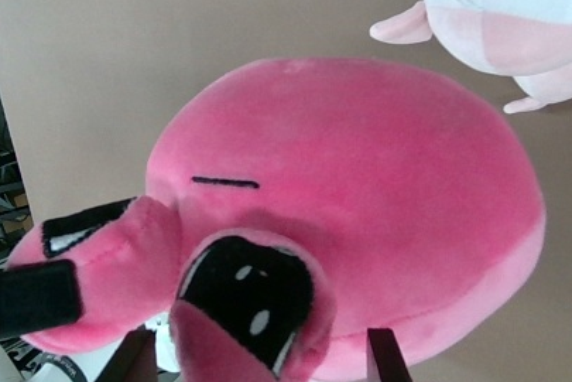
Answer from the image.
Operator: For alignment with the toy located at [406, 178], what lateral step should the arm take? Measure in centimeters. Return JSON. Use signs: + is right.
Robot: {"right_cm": 4.9}
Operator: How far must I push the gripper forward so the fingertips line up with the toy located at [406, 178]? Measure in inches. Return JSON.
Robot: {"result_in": 1.1}
